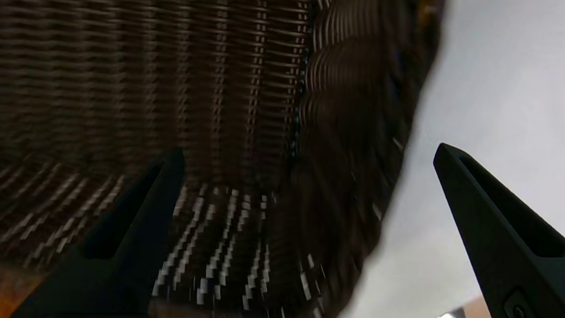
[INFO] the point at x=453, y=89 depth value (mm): 214
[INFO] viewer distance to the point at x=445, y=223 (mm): 243
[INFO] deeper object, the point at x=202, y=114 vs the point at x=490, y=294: point at x=202, y=114
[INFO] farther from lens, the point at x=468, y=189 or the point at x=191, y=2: point at x=191, y=2
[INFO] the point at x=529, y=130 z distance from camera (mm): 219
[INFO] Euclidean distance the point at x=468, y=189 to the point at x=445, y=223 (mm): 160
